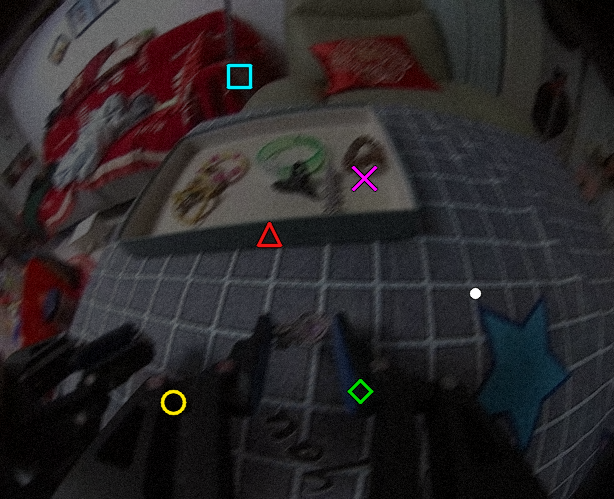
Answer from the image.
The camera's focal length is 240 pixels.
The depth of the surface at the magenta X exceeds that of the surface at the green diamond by 15.0 cm.
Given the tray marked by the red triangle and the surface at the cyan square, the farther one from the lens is the surface at the cyan square.
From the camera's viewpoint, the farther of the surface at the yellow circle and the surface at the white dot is the surface at the white dot.
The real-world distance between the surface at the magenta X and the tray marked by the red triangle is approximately 11.5 cm.
